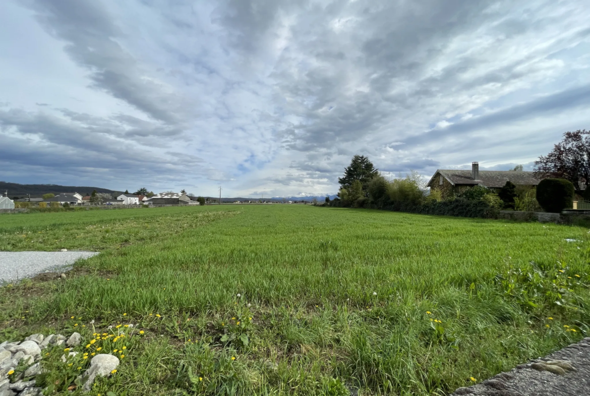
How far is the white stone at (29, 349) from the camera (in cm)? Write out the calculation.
Endpoints: (17, 345), (39, 354)
Actual size ~ 22.4 cm
Size in the image = sqrt((39 - 17)**2 + (354 - 345)**2) = 24 px
Focal length ~ 240 px
Distance from the camera = focal length * actual size / size in the image = 240 * 22.4 / 24 = 224.0 cm
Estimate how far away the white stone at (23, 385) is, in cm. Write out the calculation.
Endpoints: (11, 389), (35, 380)
Actual size ~ 19.8 cm
Size in the image = sqrt((35 - 11)**2 + (389 - 380)**2) = 26 px
Distance from the camera = focal length * actual size / size in the image = 240 * 19.8 / 26 = 182.8 cm
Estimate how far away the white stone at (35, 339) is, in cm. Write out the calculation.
Endpoints: (25, 337), (41, 342)
Actual size ~ 17.5 cm
Size in the image = sqrt((41 - 25)**2 + (342 - 337)**2) = 17 px
Distance from the camera = focal length * actual size / size in the image = 240 * 17.5 / 17 = 247.1 cm
